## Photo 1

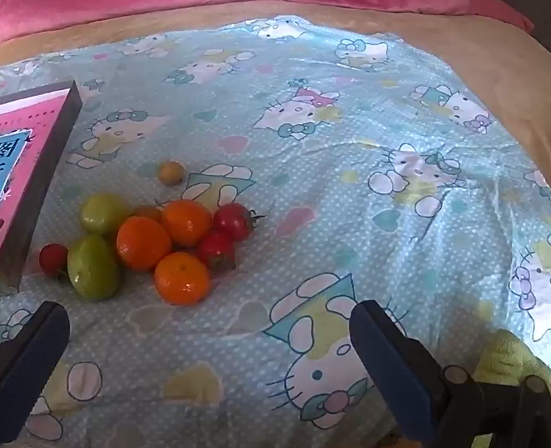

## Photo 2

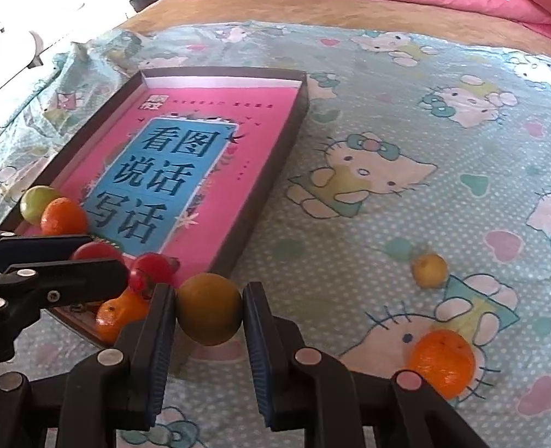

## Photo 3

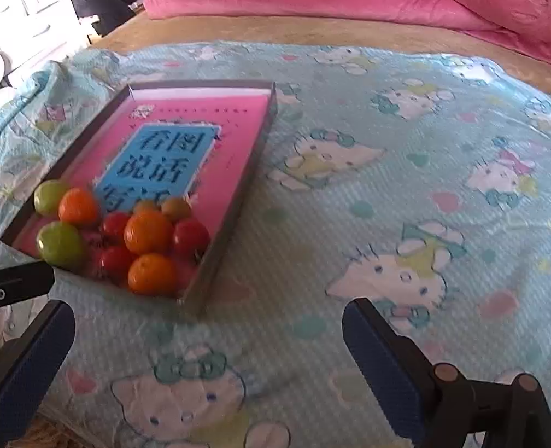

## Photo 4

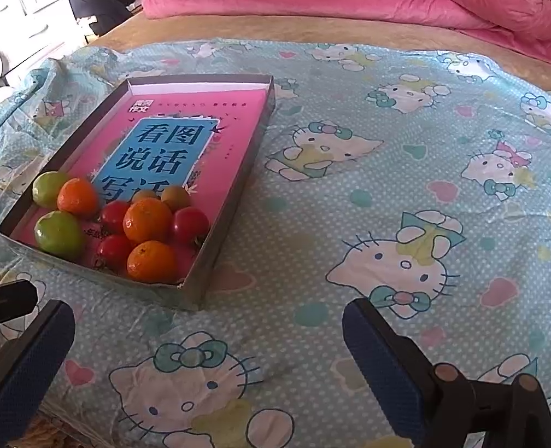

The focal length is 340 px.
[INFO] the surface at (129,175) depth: 33.2cm
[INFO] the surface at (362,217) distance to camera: 29.3cm
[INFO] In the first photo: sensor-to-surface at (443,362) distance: 21.2cm
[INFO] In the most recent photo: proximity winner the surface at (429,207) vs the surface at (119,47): the surface at (429,207)
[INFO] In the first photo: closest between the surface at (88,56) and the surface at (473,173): the surface at (473,173)
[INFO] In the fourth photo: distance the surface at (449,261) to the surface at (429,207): 6.0cm
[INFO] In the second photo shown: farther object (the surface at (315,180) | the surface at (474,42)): the surface at (474,42)
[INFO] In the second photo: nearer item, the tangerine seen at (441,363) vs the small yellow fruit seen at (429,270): the tangerine
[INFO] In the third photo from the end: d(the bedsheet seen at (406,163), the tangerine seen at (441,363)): 17.5cm
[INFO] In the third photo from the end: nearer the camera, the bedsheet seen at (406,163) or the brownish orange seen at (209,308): the brownish orange
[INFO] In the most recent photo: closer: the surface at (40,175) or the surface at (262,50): the surface at (40,175)
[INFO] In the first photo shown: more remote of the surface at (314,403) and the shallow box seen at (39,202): the shallow box seen at (39,202)
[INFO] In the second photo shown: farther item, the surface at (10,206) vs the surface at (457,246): the surface at (10,206)
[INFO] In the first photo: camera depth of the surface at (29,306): 21.0cm
